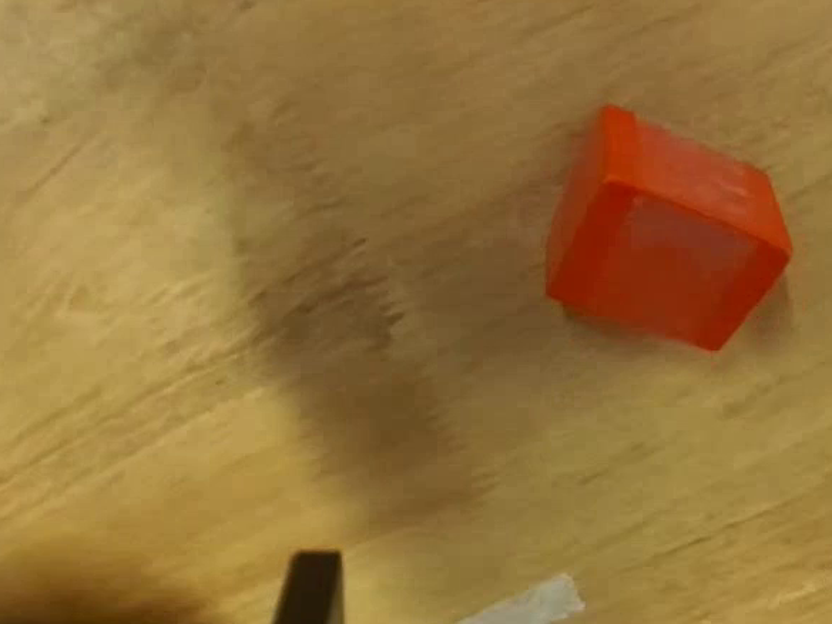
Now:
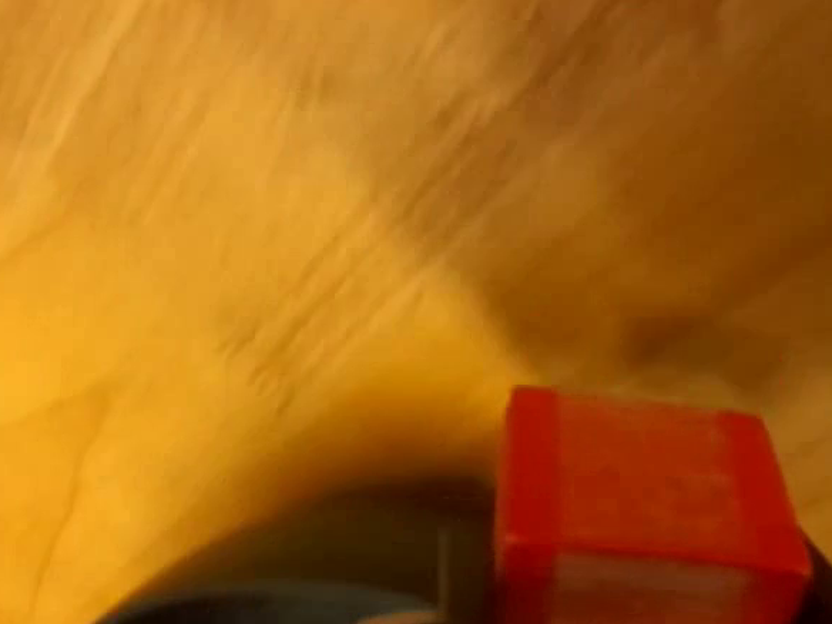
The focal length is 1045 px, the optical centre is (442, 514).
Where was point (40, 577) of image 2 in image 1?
out of view
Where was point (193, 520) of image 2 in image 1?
out of view
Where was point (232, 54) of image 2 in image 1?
out of view
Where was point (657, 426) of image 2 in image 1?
out of view
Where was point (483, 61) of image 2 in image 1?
[211, 317]
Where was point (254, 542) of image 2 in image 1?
out of view
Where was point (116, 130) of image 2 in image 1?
out of view
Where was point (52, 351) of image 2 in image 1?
out of view
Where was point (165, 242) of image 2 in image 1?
out of view
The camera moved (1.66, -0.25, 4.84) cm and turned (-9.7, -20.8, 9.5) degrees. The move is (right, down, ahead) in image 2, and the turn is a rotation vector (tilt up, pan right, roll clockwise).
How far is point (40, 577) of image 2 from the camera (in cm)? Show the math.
In image 1: out of view, so can't triangulate
Depth: about 31.5 cm
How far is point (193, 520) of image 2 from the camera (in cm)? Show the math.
In image 1: out of view, so can't triangulate
Depth: about 28.3 cm
